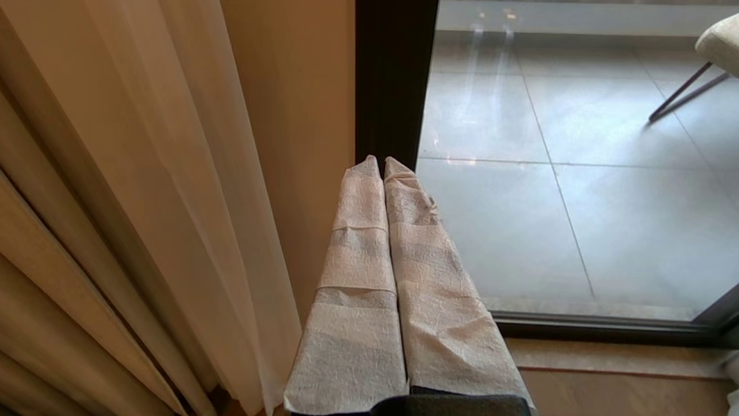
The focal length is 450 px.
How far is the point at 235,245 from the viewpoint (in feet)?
2.02

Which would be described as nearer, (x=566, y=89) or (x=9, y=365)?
(x=9, y=365)

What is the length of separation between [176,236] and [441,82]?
1659mm

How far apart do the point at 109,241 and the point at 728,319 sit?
4.713 ft

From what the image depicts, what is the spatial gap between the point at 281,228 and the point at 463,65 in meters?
1.62

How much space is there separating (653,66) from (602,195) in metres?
0.90

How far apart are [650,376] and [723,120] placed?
1232 millimetres

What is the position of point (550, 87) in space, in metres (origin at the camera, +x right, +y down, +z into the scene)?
(0.794, -0.526, 2.016)

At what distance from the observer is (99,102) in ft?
1.34

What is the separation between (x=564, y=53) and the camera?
2.17 metres

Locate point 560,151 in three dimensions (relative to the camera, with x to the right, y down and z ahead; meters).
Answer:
(0.735, -0.214, 1.776)

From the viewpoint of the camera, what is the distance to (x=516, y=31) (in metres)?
2.16

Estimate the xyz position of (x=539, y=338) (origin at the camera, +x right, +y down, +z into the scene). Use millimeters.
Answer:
(477, 369, 1299)

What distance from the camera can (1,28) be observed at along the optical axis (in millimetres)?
382

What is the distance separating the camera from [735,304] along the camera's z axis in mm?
1168

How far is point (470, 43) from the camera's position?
2.21 meters

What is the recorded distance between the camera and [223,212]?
0.57 m

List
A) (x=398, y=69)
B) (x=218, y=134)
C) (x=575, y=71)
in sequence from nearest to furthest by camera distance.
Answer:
(x=218, y=134) → (x=398, y=69) → (x=575, y=71)

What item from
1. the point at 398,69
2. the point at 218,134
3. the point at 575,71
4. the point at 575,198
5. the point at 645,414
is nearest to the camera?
the point at 218,134

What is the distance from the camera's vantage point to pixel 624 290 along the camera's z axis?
1414mm

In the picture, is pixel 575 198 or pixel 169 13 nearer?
pixel 169 13

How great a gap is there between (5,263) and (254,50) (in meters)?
0.41

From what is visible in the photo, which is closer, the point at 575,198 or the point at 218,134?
the point at 218,134
